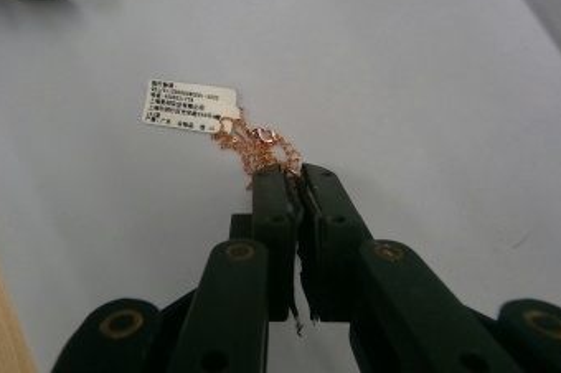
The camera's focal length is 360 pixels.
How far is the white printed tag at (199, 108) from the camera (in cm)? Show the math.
Actual span ≈ 3.0 cm
Endpoints: (148, 100), (238, 114)
Apparent span = √((238 - 148)² + (114 - 100)²) = 91 px
Depth = focal length · actual span / apparent span = 360 · 3.0 / 91 = 11.9 cm
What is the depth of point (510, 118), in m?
0.114
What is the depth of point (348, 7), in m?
0.120
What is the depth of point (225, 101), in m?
0.117
